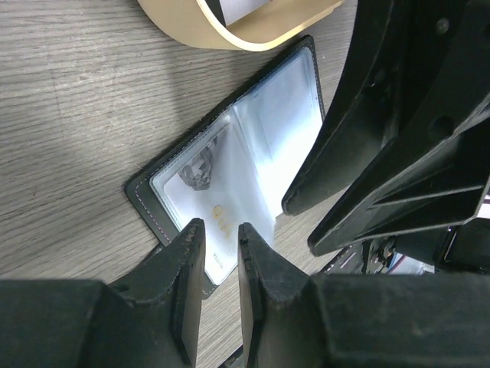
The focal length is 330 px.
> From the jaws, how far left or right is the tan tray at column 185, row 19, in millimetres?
It's 11 millimetres to the left.
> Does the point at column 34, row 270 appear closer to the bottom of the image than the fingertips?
Yes.
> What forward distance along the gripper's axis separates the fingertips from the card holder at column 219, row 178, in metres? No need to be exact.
The card holder at column 219, row 178: 0.04 metres.
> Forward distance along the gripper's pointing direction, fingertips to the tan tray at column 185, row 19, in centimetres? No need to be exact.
4 centimetres along the approach axis.
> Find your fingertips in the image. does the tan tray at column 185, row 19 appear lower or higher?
In the image, the tan tray at column 185, row 19 appears higher than the fingertips.
